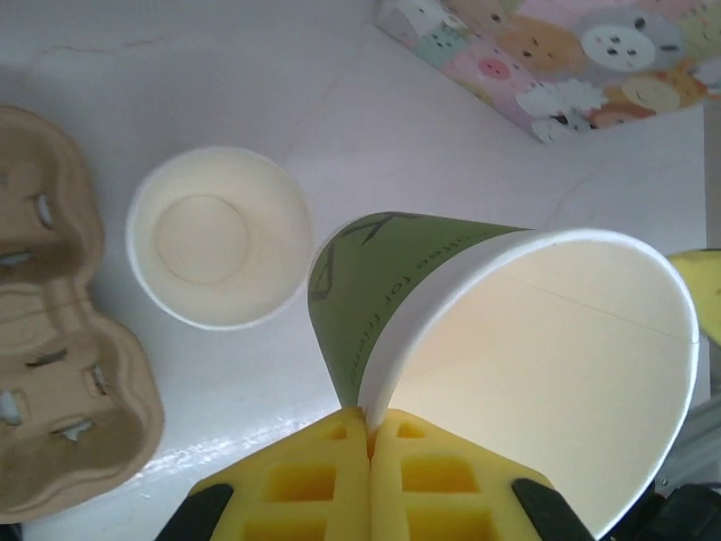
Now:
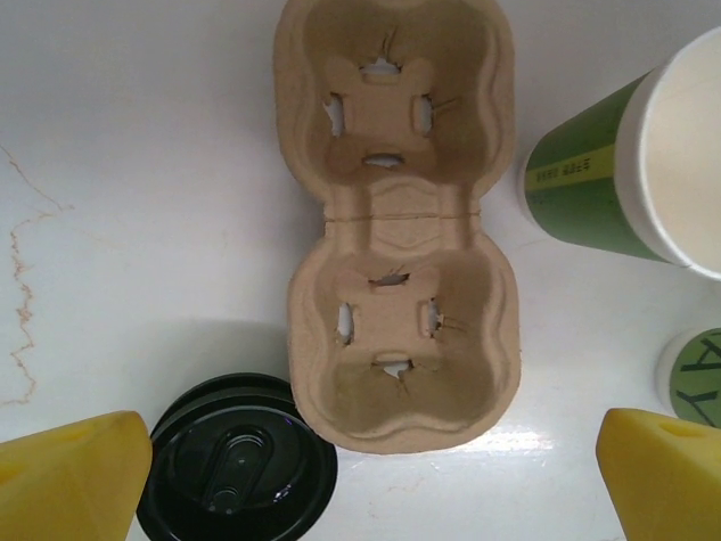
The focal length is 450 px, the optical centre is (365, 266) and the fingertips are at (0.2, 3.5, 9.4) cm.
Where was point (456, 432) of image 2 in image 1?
[115, 475]
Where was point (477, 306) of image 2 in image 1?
[113, 369]
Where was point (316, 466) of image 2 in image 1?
out of view
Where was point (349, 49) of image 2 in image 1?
out of view
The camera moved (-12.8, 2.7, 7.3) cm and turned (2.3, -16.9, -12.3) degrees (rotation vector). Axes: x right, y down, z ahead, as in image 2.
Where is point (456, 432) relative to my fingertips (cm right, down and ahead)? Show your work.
Same point in image 1: (115, 475)
Lens distortion: small
Without the rotation = (115, 475) rotated by (-2.3, 16.9, 12.3) degrees = (230, 432)
Shift in x = 230 - 456 = -226 px
Pixels from centre = 230 - 365 = -135 px
Depth = (focal length * move right - pixels from centre * move ahead) / shift = (450 * (-12.8) - (-135) * 7.3) / (-226) = (-5760 - (-985.5)) / (-226) = -4774.5 / (-226) = 21.1 cm
Right of the camera = (x - centre x) * depth / focal length = (456 - 365) * 21.1 / 450 = 4.3 cm
Down from the camera = (y - centre y) * depth / focal length = (432 - 266) * 21.1 / 450 = 7.8 cm
Offset = (right, down, depth) - fingertips = (4.3, 7.8, 21.1) - (0.2, 3.5, 9.4) = (4.1, 4.3, 11.7) cm
Between the fingers? no
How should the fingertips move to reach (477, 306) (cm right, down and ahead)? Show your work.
Same point in image 1: (113, 369)
Lens distortion: small
Without the rotation = (113, 369) rotated by (-2.3, 16.9, 12.3) degrees = (249, 338)
Shift in x = 249 - 477 = -228 px
Pixels from centre = 249 - 365 = -116 px
Depth = (focal length * move right - pixels from centre * move ahead) / shift = (450 * (-12.8) - (-116) * 7.3) / (-228) = (-5760 - (-846.8)) / (-228) = -4913.2 / (-228) = 21.5 cm
Right of the camera = (x - centre x) * depth / focal length = (477 - 365) * 21.5 / 450 = 5.4 cm
Down from the camera = (y - centre y) * depth / focal length = (306 - 266) * 21.5 / 450 = 1.9 cm
Offset = (right, down, depth) - fingertips = (5.4, 1.9, 21.5) - (0.2, 3.5, 9.4) = (5.2, -1.6, 12.1) cm
Between the fingers? no
